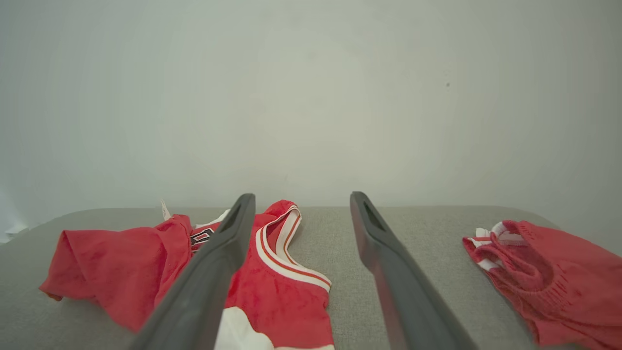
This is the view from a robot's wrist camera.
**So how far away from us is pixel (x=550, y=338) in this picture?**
Around 7.2 inches.

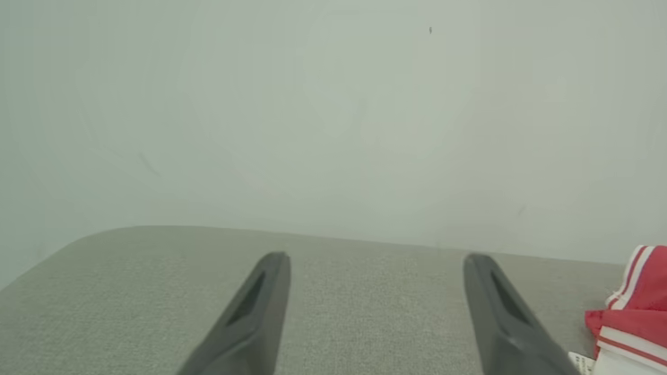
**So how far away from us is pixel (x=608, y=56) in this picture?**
Around 24.0 inches.

